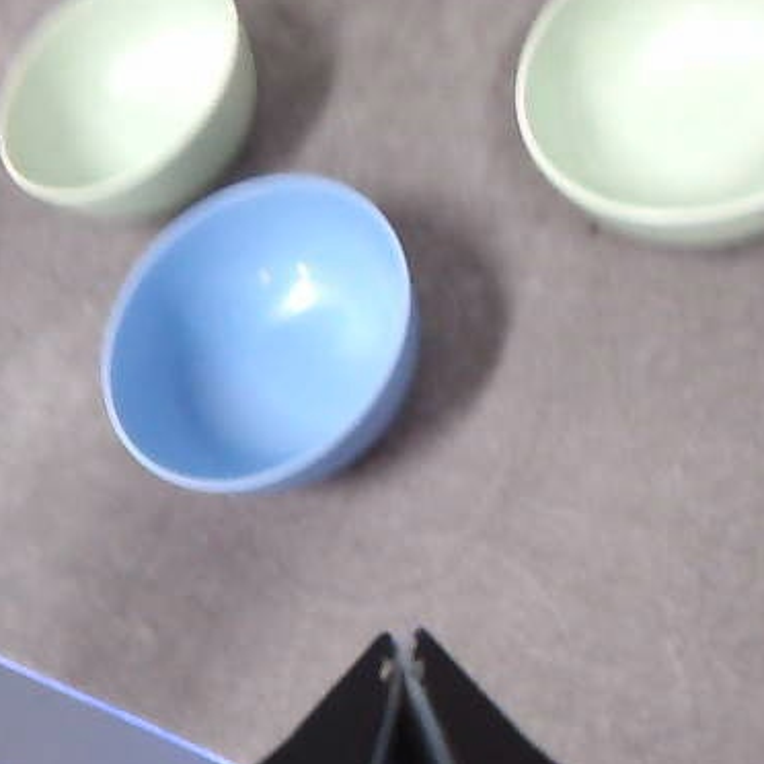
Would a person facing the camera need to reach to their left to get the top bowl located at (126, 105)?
No.
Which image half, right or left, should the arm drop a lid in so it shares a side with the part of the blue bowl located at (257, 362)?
Left.
